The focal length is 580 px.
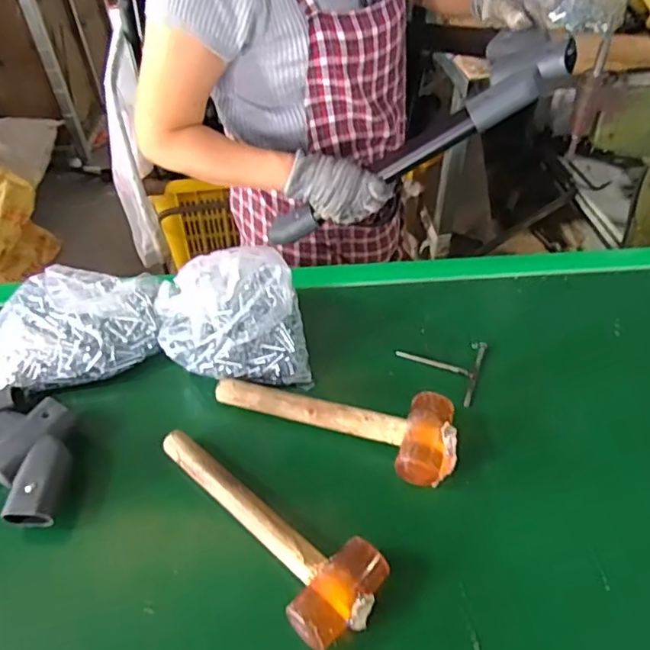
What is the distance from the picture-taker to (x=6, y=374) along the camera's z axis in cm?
73.4

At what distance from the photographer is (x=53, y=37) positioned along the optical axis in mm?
2243

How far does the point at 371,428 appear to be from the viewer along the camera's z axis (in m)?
0.643

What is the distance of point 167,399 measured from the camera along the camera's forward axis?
757 mm

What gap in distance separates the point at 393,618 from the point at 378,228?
2.195 ft

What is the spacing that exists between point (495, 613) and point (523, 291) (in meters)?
0.444

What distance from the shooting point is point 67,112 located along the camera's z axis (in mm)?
2341

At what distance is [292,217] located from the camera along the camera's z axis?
86.1cm

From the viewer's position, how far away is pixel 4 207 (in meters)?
1.884

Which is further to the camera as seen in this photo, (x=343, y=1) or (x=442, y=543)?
(x=343, y=1)

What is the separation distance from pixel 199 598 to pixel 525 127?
7.421 feet

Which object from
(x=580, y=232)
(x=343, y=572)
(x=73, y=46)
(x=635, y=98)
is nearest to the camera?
(x=343, y=572)

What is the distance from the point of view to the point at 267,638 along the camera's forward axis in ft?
1.729

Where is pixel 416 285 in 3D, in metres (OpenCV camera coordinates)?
(0.131, -0.056, 0.828)

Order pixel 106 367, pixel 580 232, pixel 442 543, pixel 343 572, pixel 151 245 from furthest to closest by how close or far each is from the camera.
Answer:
pixel 580 232 → pixel 151 245 → pixel 106 367 → pixel 442 543 → pixel 343 572

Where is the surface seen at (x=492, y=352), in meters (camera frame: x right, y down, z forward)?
(0.218, 0.036, 0.757)

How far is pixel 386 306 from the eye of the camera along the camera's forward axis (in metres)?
0.844

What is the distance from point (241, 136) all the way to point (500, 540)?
2.128 ft

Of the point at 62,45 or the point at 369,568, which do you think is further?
the point at 62,45

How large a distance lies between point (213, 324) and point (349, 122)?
1.259 feet

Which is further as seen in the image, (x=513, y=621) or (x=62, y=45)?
(x=62, y=45)

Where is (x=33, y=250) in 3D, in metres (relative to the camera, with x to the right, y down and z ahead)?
(-1.051, -0.268, 2.092)

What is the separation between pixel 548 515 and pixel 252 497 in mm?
309
